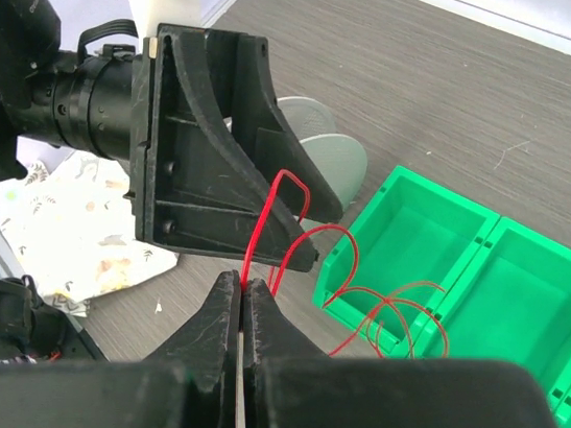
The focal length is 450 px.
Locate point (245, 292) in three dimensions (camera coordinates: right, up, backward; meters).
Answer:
(-0.011, -0.022, -0.124)

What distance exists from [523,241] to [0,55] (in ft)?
1.510

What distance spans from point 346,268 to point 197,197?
34.0 cm

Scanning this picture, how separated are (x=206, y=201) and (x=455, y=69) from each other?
547 mm

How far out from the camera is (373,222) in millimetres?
522

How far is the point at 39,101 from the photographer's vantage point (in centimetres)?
23.5

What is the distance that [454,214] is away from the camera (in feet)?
1.673

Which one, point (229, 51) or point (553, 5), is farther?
point (553, 5)

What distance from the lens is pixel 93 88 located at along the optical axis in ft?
0.754

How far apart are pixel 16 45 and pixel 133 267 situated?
1.493 feet

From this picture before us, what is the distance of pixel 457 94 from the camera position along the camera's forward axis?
62.8cm

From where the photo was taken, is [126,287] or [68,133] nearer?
[68,133]

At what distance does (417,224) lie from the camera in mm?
564

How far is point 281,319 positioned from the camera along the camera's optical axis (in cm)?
10.1

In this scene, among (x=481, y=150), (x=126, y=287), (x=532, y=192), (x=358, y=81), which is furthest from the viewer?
(x=358, y=81)

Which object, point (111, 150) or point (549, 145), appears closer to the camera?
point (111, 150)

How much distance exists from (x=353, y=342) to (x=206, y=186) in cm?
37.3

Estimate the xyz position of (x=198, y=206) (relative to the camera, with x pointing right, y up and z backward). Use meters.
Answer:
(-0.041, 0.004, -0.212)

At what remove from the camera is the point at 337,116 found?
0.665 m

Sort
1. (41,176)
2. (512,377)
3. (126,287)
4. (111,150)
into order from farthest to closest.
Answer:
(41,176) > (126,287) > (111,150) > (512,377)

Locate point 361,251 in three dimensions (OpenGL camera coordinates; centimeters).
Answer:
(9.0, -4.5, -54.6)

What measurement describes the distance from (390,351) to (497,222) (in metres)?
0.169

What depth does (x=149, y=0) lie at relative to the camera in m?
0.196
